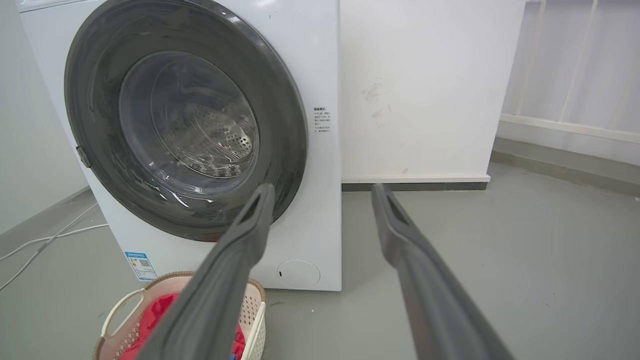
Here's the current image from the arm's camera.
Could you check if the spot at pixel (409, 145) is closer to the camera than 300cm? Yes
does the camera sit more than 60cm from the spot at pixel (407, 189) Yes
I'd like the distance from the camera to the spot at pixel (63, 96). 48.4cm
The spot at pixel (114, 157) and the spot at pixel (446, 135): which one is nearer to the camera? The spot at pixel (114, 157)
what's the real distance the spot at pixel (409, 145) to the spot at pixel (572, 248) 66.0cm
what is distance of the spot at pixel (572, 248) to the camera 77.4cm
What's the distance from my viewpoint to the spot at pixel (211, 260)? 7.2cm
